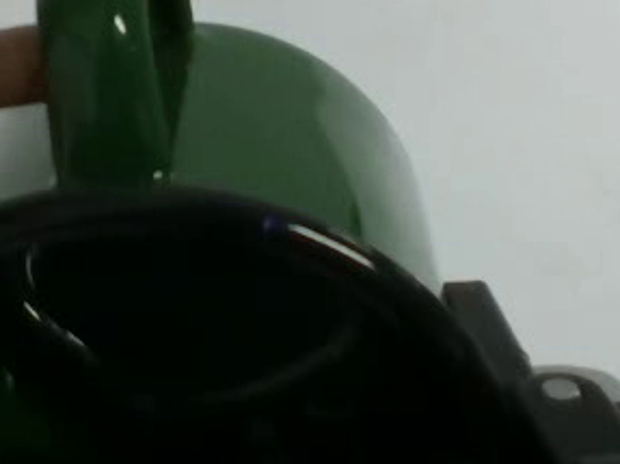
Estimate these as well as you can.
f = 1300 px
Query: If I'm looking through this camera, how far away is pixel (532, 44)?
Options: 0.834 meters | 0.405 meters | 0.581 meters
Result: 0.405 meters
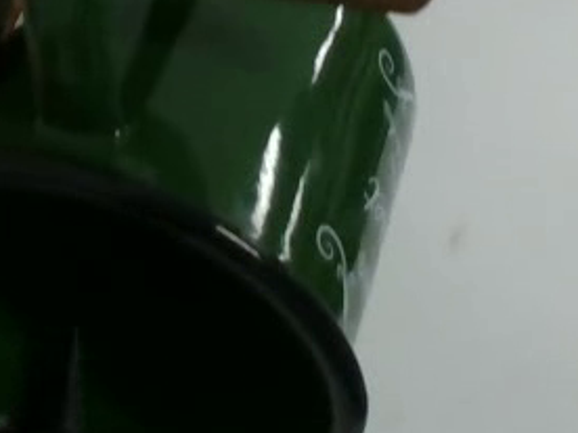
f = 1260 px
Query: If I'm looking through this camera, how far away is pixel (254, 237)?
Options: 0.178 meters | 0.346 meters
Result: 0.178 meters
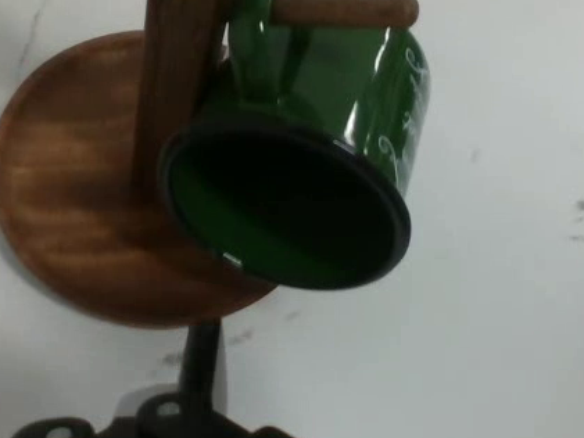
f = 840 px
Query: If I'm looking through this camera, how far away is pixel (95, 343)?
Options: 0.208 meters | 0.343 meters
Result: 0.343 meters
